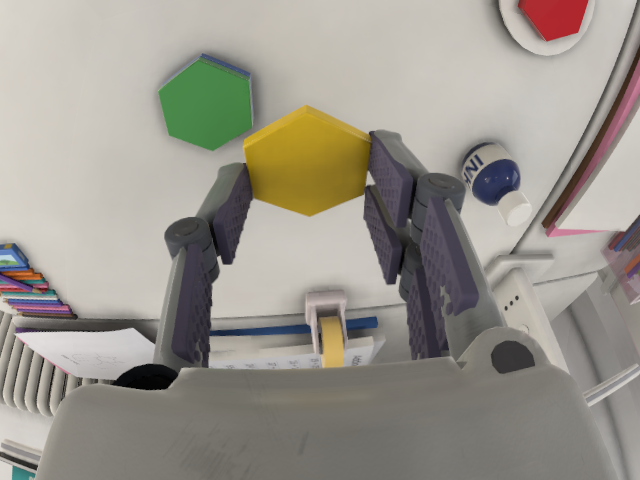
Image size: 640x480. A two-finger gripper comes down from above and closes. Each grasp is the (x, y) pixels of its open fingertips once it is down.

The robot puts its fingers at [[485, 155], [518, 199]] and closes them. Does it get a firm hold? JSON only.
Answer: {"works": true}

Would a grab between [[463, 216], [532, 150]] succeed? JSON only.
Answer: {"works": true}

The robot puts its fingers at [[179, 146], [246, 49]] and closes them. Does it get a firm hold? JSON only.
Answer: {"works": true}

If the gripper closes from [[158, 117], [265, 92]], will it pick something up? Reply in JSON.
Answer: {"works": true}

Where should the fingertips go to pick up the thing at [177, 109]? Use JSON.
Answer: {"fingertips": [[146, 80], [270, 122]]}

